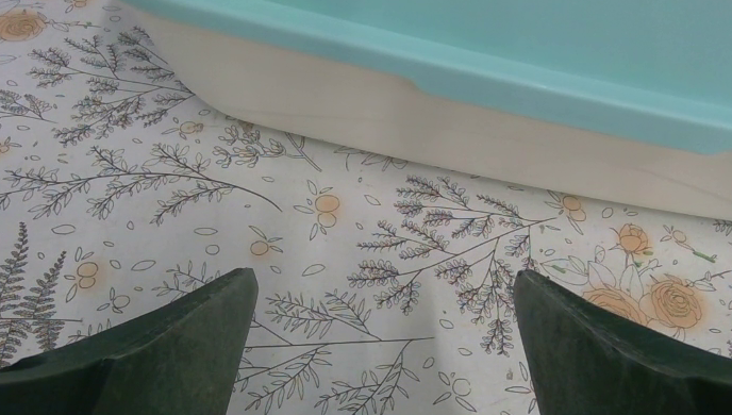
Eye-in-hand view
- Point 445,311 — depth? I need it in mm.
= 217
- Say the depth of point 559,208. I need it in mm.
= 254
- Is it the case that point 562,77 is closer to the camera than point 497,322?
= yes
